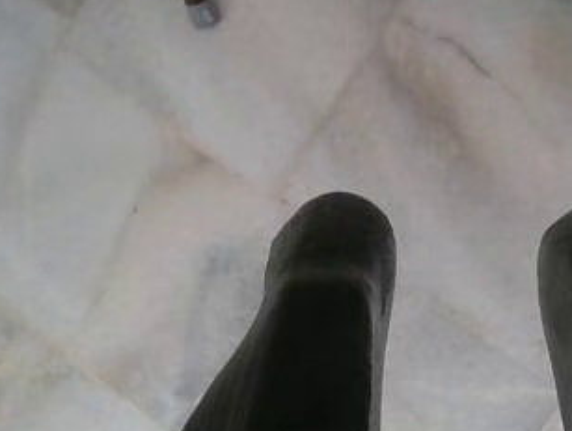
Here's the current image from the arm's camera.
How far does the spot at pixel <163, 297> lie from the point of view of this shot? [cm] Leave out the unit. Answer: 74.3
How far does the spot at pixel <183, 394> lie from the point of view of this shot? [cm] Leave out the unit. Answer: 74.0
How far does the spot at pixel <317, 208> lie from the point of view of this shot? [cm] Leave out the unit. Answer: 13.0
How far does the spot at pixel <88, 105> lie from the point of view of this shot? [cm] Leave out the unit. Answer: 76.3
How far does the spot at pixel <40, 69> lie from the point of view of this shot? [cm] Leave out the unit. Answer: 78.2
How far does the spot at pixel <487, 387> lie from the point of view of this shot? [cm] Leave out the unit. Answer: 64.0
